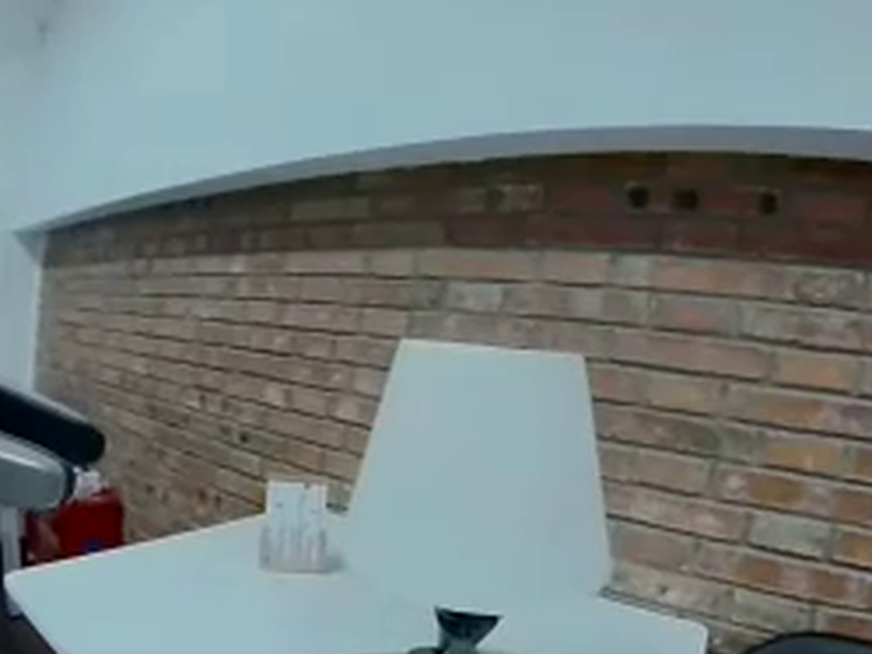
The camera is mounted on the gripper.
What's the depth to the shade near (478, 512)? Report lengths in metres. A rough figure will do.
around 0.34 metres
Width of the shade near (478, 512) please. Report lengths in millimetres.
around 170 millimetres
